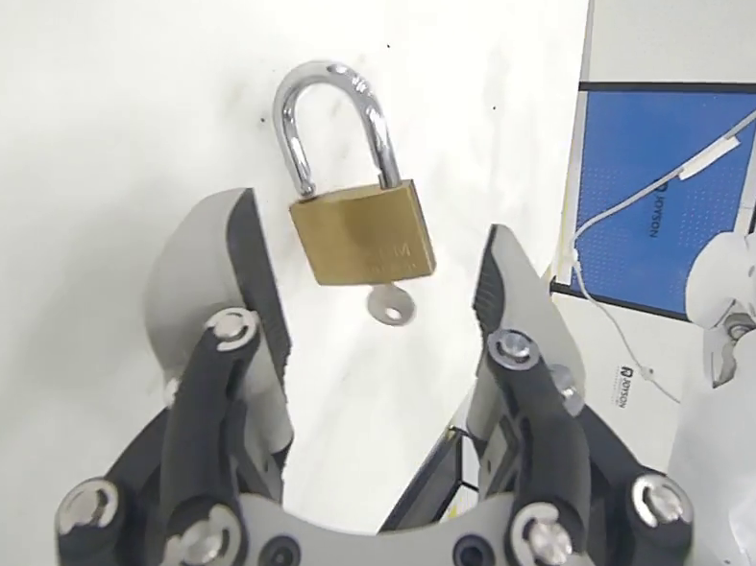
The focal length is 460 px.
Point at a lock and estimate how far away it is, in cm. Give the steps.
Position in the image: (370, 231)
Opposite edges: (309, 62), (379, 284)
Size in the image = √((379 - 309)² + (284 - 62)²) = 233 px
True size ≈ 7.1 cm
Depth = focal length · true size / size in the image = 460 · 7.1 / 233 = 14.0 cm
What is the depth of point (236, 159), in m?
0.145
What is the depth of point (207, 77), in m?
0.130
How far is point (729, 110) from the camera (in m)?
2.394
